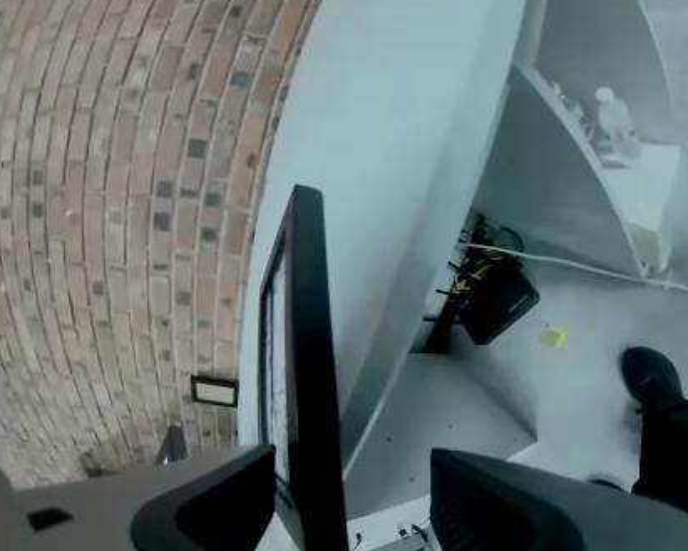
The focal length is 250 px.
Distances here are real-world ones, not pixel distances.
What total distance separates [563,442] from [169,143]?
1.24m

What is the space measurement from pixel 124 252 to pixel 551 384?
1185 mm

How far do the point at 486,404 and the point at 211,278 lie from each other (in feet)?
2.87

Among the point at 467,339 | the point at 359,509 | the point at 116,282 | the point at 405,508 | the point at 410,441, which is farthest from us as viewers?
the point at 467,339

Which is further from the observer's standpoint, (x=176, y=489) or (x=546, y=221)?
(x=546, y=221)

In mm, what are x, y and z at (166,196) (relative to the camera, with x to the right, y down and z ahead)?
(-417, -202, 541)

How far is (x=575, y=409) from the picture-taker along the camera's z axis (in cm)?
46.1

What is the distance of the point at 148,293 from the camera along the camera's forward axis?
58.2cm

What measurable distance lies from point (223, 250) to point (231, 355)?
1.067 feet

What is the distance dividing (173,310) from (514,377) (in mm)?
1024

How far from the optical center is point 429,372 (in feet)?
2.43

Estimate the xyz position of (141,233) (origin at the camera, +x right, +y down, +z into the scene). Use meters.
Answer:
(-0.493, -0.123, 0.539)

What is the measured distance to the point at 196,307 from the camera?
0.64 metres

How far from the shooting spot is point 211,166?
561 millimetres

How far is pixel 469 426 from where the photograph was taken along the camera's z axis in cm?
53.3

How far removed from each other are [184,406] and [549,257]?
1.22 metres

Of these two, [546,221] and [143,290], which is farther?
[143,290]

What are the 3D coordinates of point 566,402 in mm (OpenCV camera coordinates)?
(603, 310, 486)

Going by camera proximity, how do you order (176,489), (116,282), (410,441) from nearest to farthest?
(176,489) < (410,441) < (116,282)

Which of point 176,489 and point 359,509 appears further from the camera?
point 359,509

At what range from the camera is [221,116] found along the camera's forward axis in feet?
1.75

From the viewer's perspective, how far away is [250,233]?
639 mm

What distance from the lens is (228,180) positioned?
1.915ft
